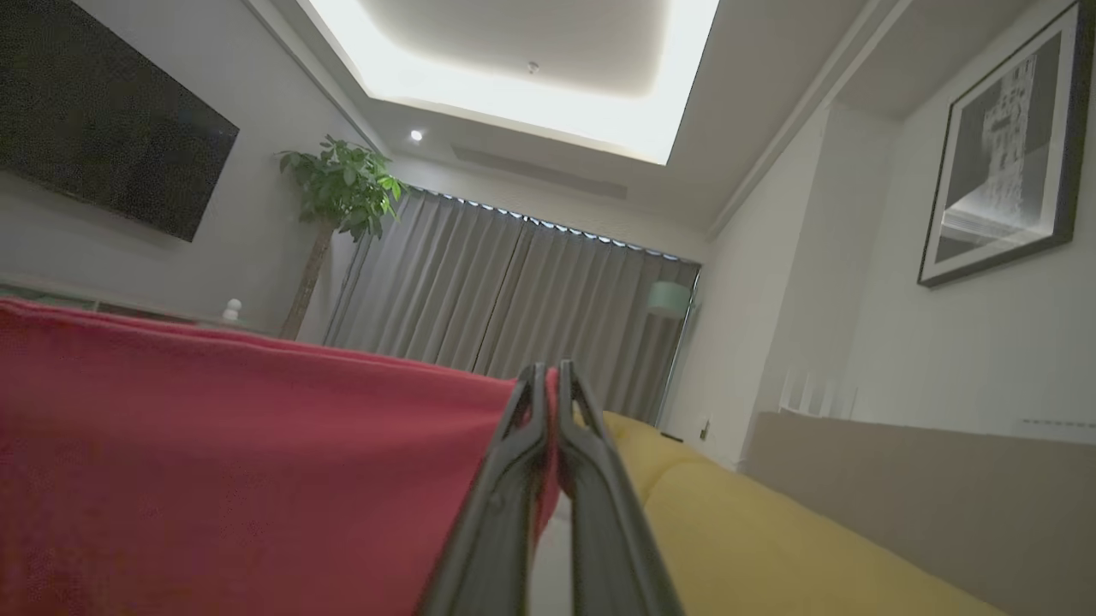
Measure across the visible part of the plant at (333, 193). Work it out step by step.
True size ≈ 58.1 cm
Edges: (323, 221), (353, 145)
Apparent size = √((353 − 323)² + (221 − 145)²) = 82 px
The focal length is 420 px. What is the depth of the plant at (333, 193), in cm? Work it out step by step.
Depth = focal length × true size / apparent size = 420 × 58.1 / 82 = 297.6 cm
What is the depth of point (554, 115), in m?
2.812
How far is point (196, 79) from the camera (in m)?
2.090
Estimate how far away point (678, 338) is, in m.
3.391
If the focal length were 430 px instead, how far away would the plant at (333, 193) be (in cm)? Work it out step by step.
Depth = focal length × true size / apparent size = 430 × 58.1 / 82 = 304.7 cm
